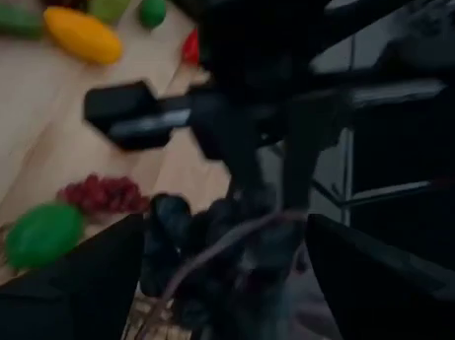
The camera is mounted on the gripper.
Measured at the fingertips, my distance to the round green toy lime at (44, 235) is 29.7cm.
